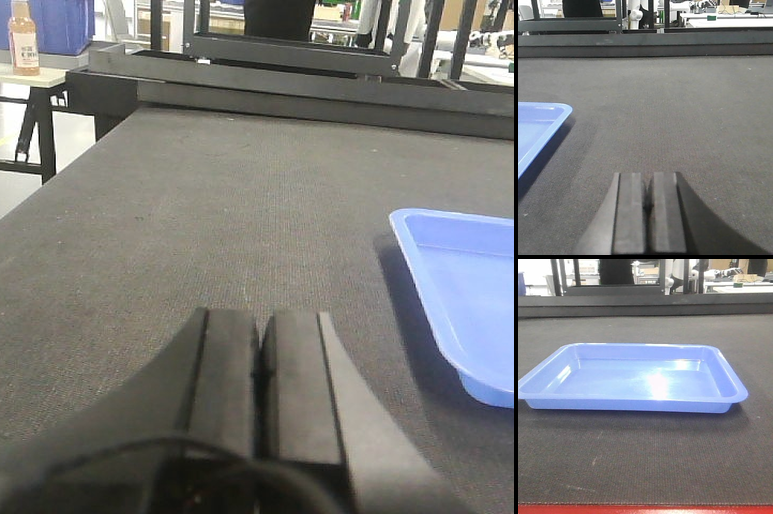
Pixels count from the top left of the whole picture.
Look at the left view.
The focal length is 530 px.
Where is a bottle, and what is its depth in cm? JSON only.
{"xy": [23, 38], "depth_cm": 95.0}
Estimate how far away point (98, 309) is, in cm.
37.5
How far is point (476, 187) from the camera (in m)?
0.718
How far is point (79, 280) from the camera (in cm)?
40.9
